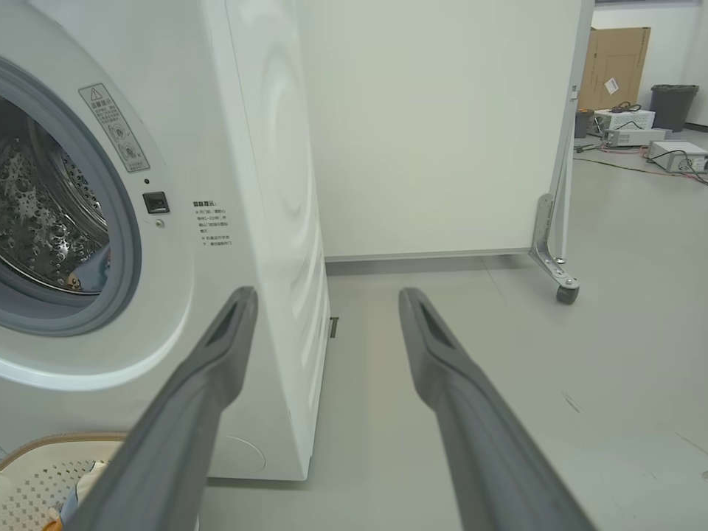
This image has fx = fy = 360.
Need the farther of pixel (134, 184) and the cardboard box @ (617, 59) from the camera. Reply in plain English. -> It would be the cardboard box @ (617, 59).
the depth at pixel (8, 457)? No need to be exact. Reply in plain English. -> Close to 43 cm.
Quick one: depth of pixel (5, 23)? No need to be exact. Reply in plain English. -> Roughly 25 cm from the viewpoint.
